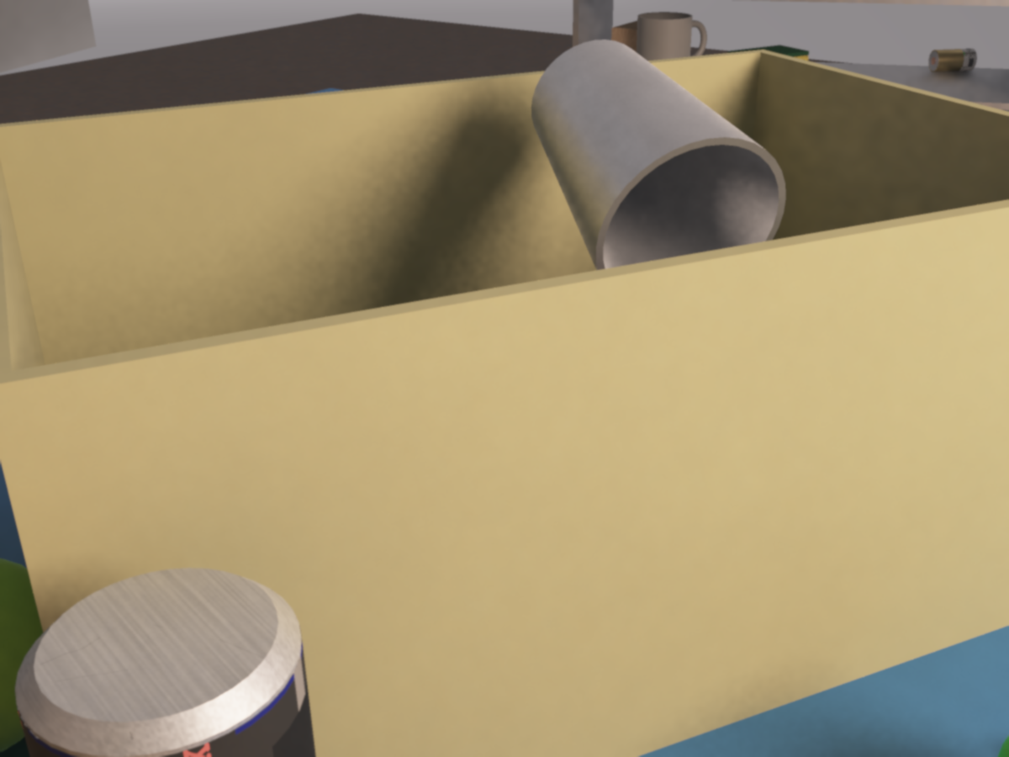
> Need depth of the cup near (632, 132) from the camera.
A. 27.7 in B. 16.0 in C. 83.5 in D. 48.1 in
B
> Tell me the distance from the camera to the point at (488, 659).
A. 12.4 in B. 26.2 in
A
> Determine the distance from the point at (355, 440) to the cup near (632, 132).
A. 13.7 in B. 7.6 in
B
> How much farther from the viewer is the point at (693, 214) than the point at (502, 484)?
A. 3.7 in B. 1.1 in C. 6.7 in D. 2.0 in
C
